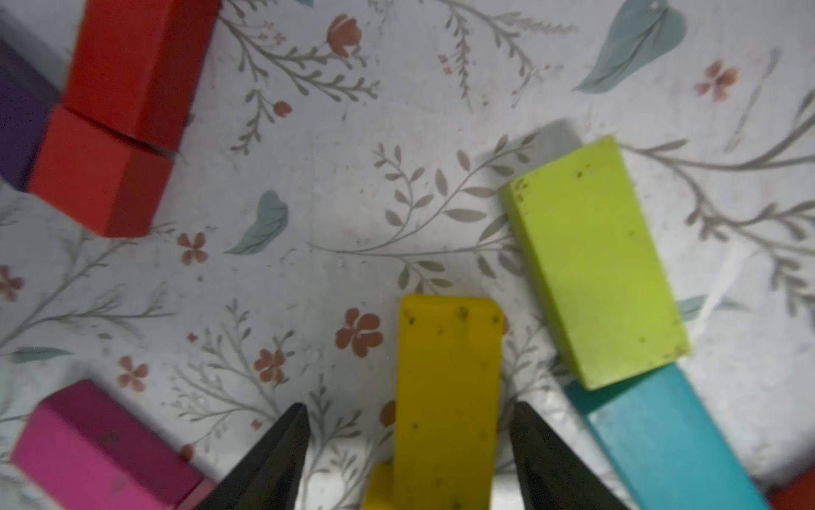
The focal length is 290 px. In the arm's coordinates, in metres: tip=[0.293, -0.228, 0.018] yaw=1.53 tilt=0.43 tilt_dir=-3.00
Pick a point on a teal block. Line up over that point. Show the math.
Teal block: at (660, 440)
Where the gripper would land: (407, 416)
Offset right in the picture ≈ 0.073 m
Offset up in the picture ≈ 0.002 m
Picture right, in the arm's axes = (cos(yaw), sin(yaw)) = (cos(1.53), sin(1.53)) = (0.041, 0.999)
Picture up, in the arm's axes = (-sin(yaw), cos(yaw)) = (-0.999, 0.041)
Move = offset right · picture right + offset up · picture up = 0.073 · (0.041, 0.999) + 0.002 · (-0.999, 0.041) = (0.001, 0.073) m
Target = tip + move = (0.293, -0.228) + (0.001, 0.073) = (0.294, -0.155) m
Length of the move = √(0.001² + 0.073²) = 0.073 m
Already lined up (within 0.02 m)? 0.073 ≥ 0.02, so no
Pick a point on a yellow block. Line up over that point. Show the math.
Yellow block: at (451, 330)
Where the gripper would land: (407, 416)
Offset right in the picture ≈ 0.014 m
Offset up in the picture ≈ 0.031 m
Picture right, in the arm's axes = (cos(yaw), sin(yaw)) = (cos(1.53), sin(1.53)) = (0.041, 0.999)
Picture up, in the arm's axes = (-sin(yaw), cos(yaw)) = (-0.999, 0.041)
Move = offset right · picture right + offset up · picture up = 0.014 · (0.041, 0.999) + 0.031 · (-0.999, 0.041) = (-0.030, 0.015) m
Target = tip + move = (0.293, -0.228) + (-0.030, 0.015) = (0.263, -0.213) m
Length of the move = √((-0.030)² + 0.015²) = 0.034 m
Already lined up (within 0.02 m)? 0.034 ≥ 0.02, so no
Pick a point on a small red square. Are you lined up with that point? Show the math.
Small red square: at (100, 177)
Where the gripper would land: (407, 416)
Offset right in the picture ≈ -0.096 m
Offset up in the picture ≈ 0.073 m
Picture right, in the arm's axes = (cos(yaw), sin(yaw)) = (cos(1.53), sin(1.53)) = (0.041, 0.999)
Picture up, in the arm's axes = (-sin(yaw), cos(yaw)) = (-0.999, 0.041)
Move = offset right · picture right + offset up · picture up = -0.096 · (0.041, 0.999) + 0.073 · (-0.999, 0.041) = (-0.077, -0.093) m
Target = tip + move = (0.293, -0.228) + (-0.077, -0.093) = (0.216, -0.321) m
Length of the move = √((-0.077)² + (-0.093)²) = 0.121 m
Lined up (within 0.02 m)? 0.121 ≥ 0.02, so no
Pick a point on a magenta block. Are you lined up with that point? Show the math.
Magenta block: at (86, 450)
Where the gripper would land: (407, 416)
Offset right in the picture ≈ -0.112 m
Offset up in the picture ≈ -0.015 m
Picture right, in the arm's axes = (cos(yaw), sin(yaw)) = (cos(1.53), sin(1.53)) = (0.041, 0.999)
Picture up, in the arm's axes = (-sin(yaw), cos(yaw)) = (-0.999, 0.041)
Move = offset right · picture right + offset up · picture up = -0.112 · (0.041, 0.999) + (-0.015) · (-0.999, 0.041) = (0.010, -0.113) m
Target = tip + move = (0.293, -0.228) + (0.010, -0.113) = (0.303, -0.341) m
Length of the move = √(0.010² + (-0.113)²) = 0.113 m
Lined up (within 0.02 m)? 0.113 ≥ 0.02, so no
